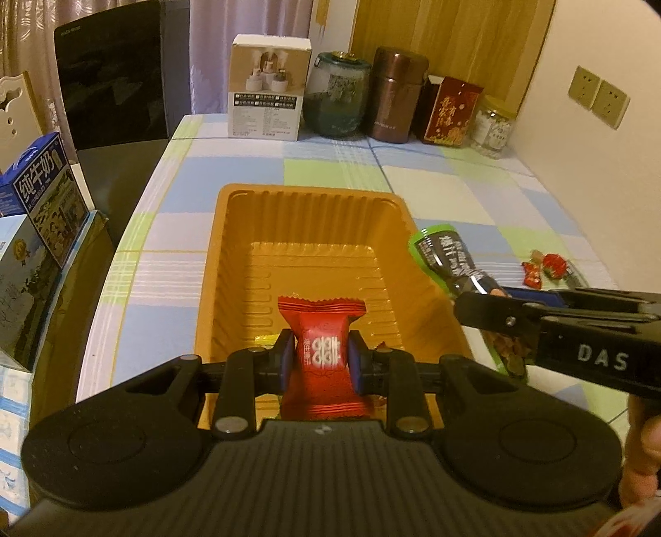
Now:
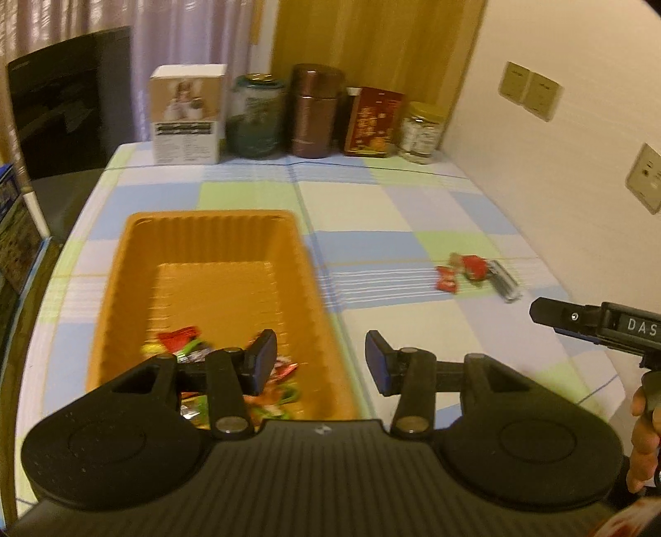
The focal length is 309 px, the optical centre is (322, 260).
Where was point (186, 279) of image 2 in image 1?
[283, 259]
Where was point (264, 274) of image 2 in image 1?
[367, 259]
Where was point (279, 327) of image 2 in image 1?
[392, 315]
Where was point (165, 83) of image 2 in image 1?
[248, 51]
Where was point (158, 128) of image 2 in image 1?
[236, 98]
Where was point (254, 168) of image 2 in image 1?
[336, 148]
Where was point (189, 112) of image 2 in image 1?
[272, 84]
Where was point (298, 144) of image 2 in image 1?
[380, 128]
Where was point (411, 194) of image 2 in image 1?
[489, 188]
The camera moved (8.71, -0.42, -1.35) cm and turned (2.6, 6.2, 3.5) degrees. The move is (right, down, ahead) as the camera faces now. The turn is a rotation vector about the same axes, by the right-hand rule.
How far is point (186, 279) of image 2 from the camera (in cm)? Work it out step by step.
Same point in image 1: (283, 259)
Lens distortion: too large to triangulate
Depth ≈ 35.6 cm
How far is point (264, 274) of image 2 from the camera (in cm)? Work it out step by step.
Same point in image 1: (367, 259)
Lens distortion: small
Corrected for the turn = (367, 259) rotated by (-2.6, -6.2, -3.5) degrees = (334, 271)
Shift in x = 334 − 264 = 70 px
Pixels from centre = 334 − 322 = 12 px
Depth = (focal length × move right − pixels from centre × move ahead) ÷ shift = (309 × 8.71 − 12 × (-1.35)) ÷ 70 = (2691.39 − (-16.2)) ÷ 70 = 2707.59 ÷ 70 = 38.7 cm
